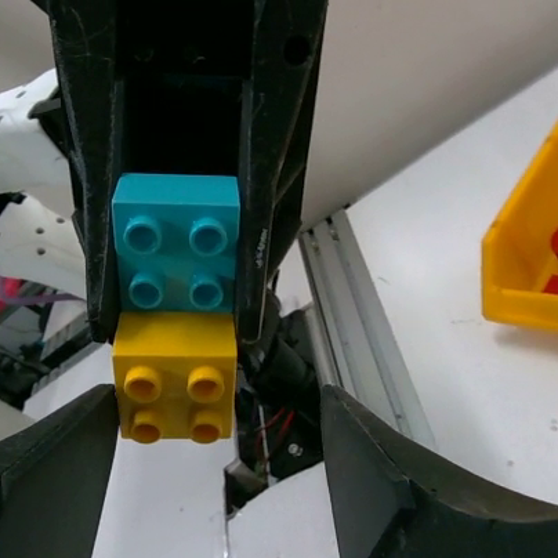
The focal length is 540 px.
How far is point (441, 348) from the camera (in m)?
0.484
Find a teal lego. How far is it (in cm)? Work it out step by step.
Position in the image: (176, 221)
Opposite edges: (176, 176), (176, 311)
Apparent span = 311 - 176 = 135 px
Actual span ≈ 3.6 cm
Depth = focal length × actual span / apparent span = 540 × 3.6 / 135 = 14.4 cm
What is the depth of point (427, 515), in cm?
6.5
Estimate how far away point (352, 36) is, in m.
0.624
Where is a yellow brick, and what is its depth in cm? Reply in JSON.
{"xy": [173, 358], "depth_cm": 13.6}
